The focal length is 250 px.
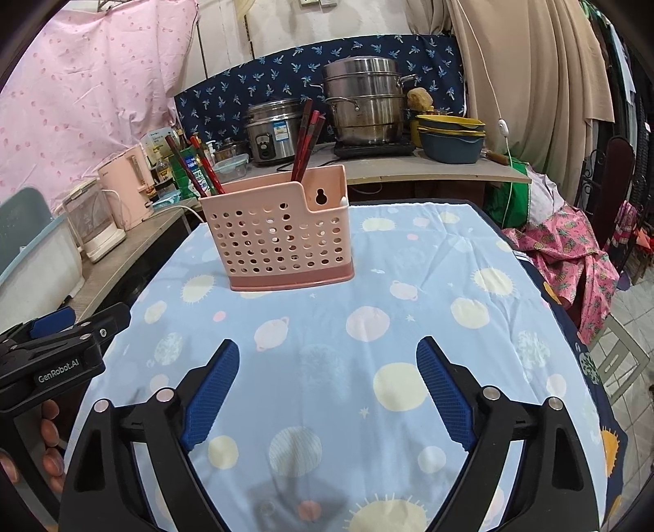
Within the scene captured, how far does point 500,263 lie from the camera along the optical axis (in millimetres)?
321

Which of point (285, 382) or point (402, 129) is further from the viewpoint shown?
point (402, 129)

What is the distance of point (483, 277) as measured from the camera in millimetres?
305

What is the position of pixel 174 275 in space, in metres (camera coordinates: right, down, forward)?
(-0.287, 0.001, 0.408)

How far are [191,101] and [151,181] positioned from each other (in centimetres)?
71.6

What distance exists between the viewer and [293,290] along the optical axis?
1.116 ft

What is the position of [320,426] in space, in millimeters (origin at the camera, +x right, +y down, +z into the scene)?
(-8, 132, 193)

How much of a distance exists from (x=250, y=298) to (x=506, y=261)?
0.39m

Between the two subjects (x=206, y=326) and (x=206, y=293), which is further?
(x=206, y=293)

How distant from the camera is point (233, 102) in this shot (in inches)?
38.17

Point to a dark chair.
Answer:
(621, 172)

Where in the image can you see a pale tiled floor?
(630, 327)

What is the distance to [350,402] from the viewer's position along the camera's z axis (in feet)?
0.69

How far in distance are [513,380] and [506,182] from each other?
78.5cm

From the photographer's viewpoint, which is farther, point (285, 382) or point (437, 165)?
point (437, 165)

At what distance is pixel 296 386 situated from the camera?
0.23 meters

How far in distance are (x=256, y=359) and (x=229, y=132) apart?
1254 mm

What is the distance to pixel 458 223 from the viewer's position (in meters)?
0.43

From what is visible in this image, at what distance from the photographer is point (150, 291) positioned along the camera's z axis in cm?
38.4
